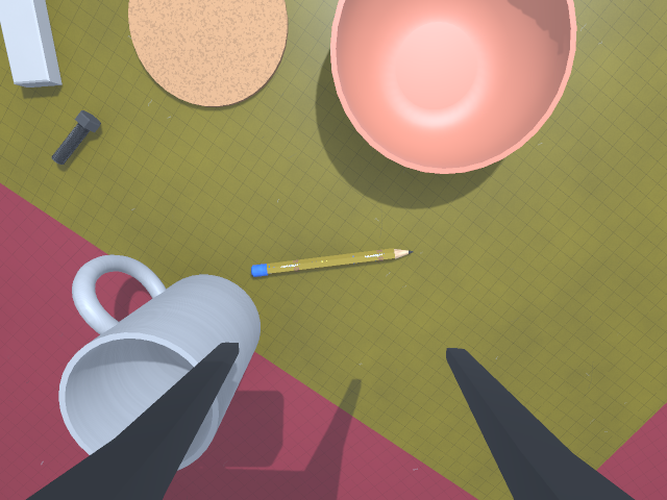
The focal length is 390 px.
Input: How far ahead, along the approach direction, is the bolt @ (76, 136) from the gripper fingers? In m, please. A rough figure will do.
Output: Along the gripper's pointing direction, the bolt @ (76, 136) lies ahead of the fingertips by 0.11 metres.
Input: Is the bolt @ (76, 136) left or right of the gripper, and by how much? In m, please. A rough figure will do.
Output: For the fingers to line up with the bolt @ (76, 136), the hand should shift 0.17 metres left.
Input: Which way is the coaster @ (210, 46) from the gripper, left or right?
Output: Relative to the gripper, the coaster @ (210, 46) is on the left.
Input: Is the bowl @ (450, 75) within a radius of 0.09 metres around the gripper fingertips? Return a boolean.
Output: false
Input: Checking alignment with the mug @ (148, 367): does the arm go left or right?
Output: For alignment with the mug @ (148, 367), the direction of travel is left.
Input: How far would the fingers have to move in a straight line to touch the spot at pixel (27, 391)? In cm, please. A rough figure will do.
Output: The gap from the gripper tips to the spot at pixel (27, 391) is around 29 centimetres.
